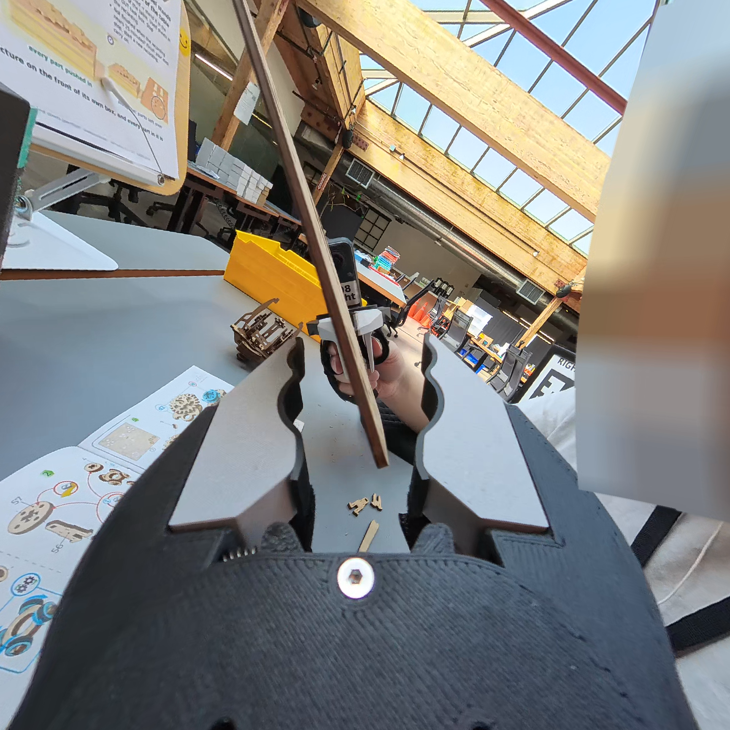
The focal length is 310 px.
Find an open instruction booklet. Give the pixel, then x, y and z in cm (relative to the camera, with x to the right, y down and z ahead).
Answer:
(79, 494), at (-15.8, 7.2, 17.0)

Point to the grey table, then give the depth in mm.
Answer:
(99, 335), 303 mm

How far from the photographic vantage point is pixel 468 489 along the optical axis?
68 mm

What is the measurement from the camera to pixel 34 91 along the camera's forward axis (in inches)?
10.10

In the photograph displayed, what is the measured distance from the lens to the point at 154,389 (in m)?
0.29

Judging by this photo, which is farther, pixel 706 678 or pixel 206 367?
pixel 206 367

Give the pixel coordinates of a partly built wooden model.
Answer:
(261, 335)

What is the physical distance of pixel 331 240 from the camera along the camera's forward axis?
1.163ft

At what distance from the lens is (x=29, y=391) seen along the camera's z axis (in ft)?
0.72

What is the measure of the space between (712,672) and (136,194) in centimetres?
334.6

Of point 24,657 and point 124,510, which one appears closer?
point 124,510

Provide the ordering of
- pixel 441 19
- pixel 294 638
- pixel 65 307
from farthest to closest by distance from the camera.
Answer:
pixel 441 19 → pixel 65 307 → pixel 294 638

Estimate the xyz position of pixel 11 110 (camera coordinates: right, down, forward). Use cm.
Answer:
(-20.2, -14.5, 17.5)

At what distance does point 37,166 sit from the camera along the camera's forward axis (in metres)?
2.66

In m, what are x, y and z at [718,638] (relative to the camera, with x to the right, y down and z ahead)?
(0.226, 0.175, 0.196)

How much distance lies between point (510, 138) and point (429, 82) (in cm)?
115.7

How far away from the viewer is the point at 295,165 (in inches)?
4.02

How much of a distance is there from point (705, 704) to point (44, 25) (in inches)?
26.93

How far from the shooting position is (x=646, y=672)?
4.3 centimetres

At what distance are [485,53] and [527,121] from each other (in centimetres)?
188.7
